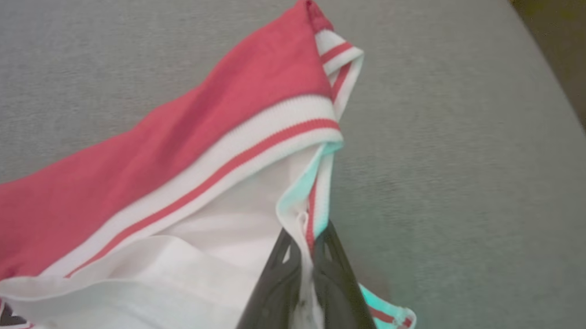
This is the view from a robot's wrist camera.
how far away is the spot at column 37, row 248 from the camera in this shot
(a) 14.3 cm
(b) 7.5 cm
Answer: a
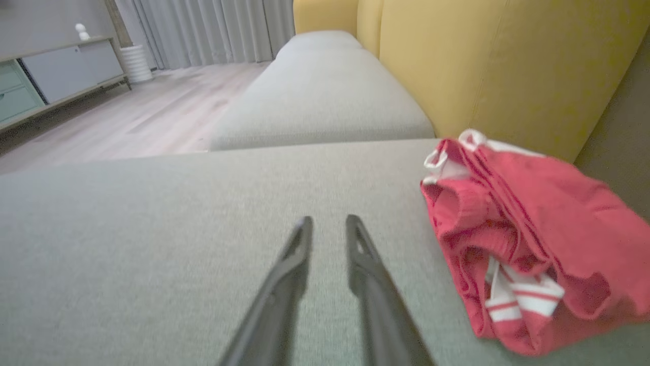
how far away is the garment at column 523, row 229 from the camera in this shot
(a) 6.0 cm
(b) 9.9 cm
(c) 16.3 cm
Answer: c
